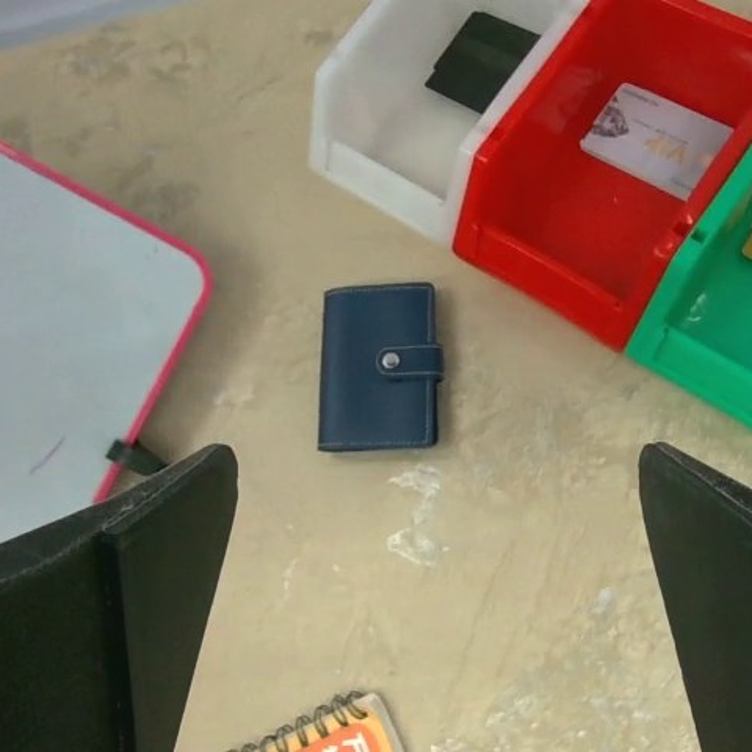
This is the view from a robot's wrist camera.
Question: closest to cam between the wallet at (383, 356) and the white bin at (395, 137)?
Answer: the wallet

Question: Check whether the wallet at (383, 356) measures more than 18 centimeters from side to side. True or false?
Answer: false

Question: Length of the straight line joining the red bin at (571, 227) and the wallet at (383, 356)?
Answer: 14.4 centimeters

